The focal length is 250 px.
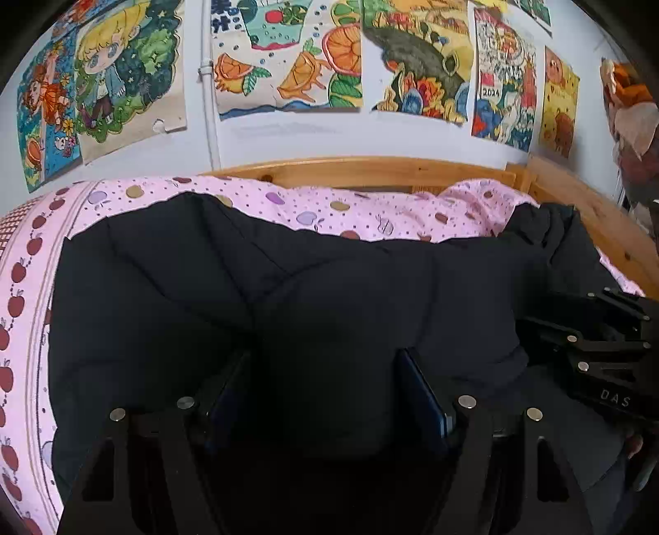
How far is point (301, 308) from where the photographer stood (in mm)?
103

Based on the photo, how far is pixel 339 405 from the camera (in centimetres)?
8.7

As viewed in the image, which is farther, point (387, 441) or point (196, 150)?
point (196, 150)

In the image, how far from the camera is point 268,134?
1.258ft

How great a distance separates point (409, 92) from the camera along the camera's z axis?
368 millimetres

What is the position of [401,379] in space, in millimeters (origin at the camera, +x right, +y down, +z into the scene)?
(31, 38, 96)

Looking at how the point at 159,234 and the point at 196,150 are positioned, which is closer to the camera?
the point at 159,234

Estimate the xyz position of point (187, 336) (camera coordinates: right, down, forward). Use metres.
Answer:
(-0.059, 0.022, 0.096)

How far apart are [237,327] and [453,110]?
22.99 inches

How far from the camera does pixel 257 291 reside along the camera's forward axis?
0.372 feet

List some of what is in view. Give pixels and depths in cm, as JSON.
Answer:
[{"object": "large black padded coat", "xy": [247, 288], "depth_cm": 11.4}, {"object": "pink apple-print bed sheet", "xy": [313, 206], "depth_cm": 22.9}, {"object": "white pipe", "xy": [208, 103], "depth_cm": 31.6}]

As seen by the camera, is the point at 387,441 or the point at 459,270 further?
the point at 459,270

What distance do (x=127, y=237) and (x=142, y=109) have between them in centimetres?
40.2

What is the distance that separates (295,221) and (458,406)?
185mm

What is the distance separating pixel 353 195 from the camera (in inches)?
10.20

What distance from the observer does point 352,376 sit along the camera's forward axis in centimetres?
9.2

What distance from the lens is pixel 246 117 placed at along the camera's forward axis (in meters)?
0.354

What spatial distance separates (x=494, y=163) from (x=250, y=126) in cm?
58.1
